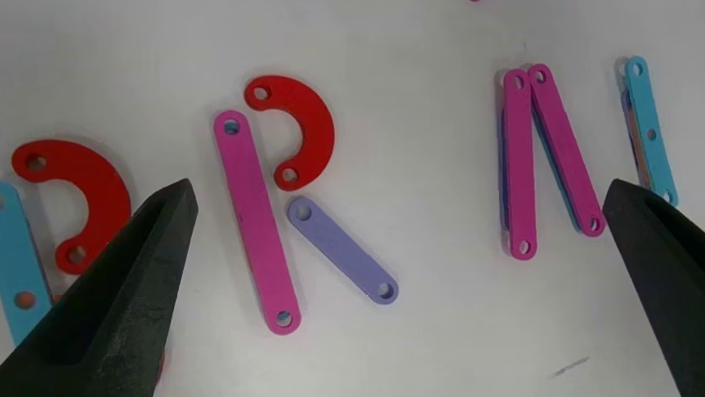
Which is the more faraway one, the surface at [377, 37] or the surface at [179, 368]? Probably the surface at [377, 37].
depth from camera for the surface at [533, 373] I'd say 36.2 centimetres.
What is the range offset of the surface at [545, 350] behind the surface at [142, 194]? Looks like 7.4 centimetres.
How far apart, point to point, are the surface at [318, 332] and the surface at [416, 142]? They're about 13.6 centimetres apart.
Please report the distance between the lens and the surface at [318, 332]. 31.7 centimetres, roughly.
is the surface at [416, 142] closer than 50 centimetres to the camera Yes
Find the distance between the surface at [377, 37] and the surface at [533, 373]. The distance is about 25.2 centimetres.
